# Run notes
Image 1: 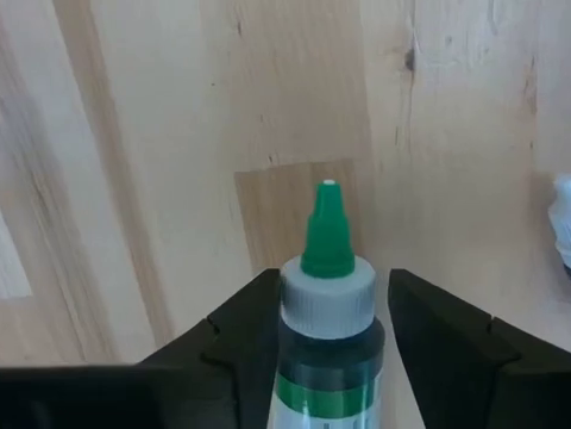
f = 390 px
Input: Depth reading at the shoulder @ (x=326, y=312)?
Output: 3.8 inches
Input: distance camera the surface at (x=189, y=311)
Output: 5.6 inches
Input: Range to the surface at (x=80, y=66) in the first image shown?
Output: 4.7 inches
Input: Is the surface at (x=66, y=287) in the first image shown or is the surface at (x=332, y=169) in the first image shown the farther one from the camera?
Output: the surface at (x=66, y=287) in the first image shown
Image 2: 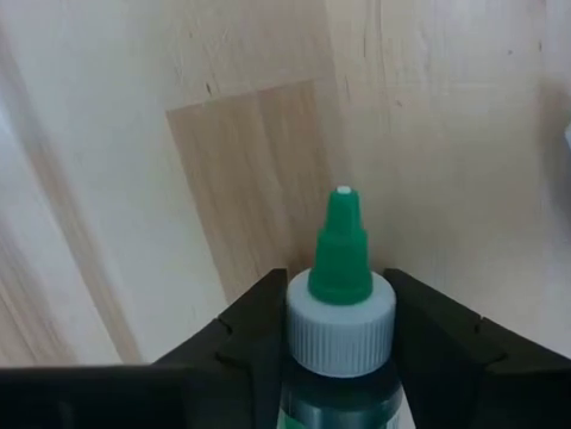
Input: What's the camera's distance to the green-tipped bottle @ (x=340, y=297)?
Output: 3.4 inches
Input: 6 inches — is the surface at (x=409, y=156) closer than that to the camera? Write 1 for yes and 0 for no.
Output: 1
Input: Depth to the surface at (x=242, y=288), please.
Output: 4.6 inches
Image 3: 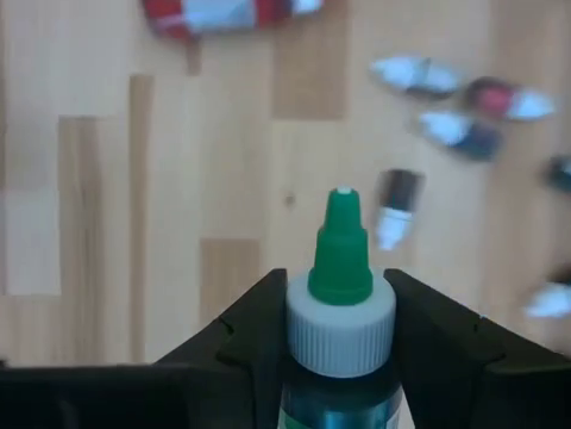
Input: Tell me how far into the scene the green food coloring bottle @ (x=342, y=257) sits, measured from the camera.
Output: 3.4 inches
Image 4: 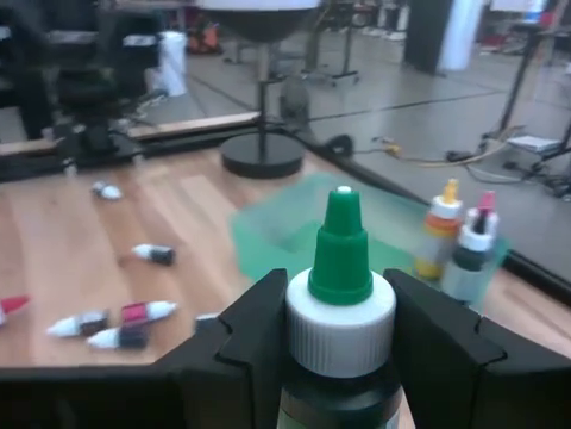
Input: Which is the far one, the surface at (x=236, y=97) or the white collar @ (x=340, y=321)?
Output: the surface at (x=236, y=97)
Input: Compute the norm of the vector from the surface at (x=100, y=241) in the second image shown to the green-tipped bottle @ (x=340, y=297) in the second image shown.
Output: 2.9 inches
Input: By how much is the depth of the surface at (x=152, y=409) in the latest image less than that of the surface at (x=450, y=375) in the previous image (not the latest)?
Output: 1.2 inches
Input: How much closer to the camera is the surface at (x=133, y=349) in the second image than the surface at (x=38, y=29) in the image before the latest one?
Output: 4.2 inches
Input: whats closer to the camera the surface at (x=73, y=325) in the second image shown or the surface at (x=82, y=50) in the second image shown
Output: the surface at (x=82, y=50) in the second image shown
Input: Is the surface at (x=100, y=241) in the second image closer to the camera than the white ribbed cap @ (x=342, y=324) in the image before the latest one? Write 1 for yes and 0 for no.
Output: 0
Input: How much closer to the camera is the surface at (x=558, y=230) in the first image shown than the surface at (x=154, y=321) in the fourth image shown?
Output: 10.8 inches
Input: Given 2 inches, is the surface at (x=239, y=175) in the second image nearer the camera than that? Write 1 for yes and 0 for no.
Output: 0
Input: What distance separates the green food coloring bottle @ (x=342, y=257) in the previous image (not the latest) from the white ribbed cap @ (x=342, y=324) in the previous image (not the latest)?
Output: 0.6 inches
